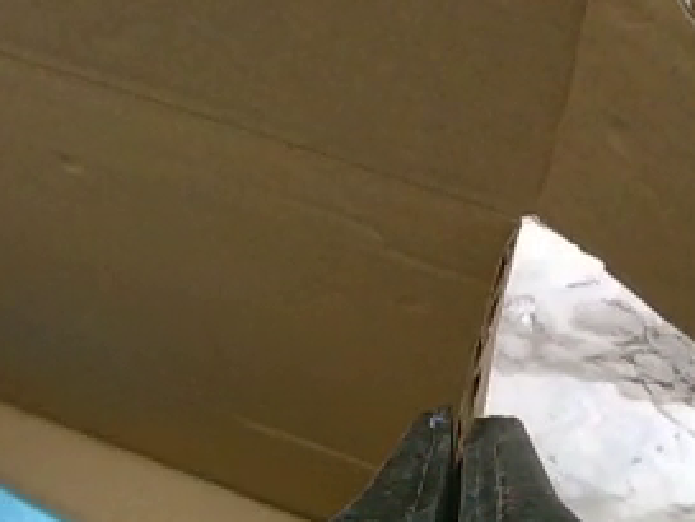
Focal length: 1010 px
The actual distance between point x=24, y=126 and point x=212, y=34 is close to five centimetres.
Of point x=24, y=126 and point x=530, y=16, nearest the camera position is point x=530, y=16.
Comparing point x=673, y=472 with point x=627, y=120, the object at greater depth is point x=673, y=472.
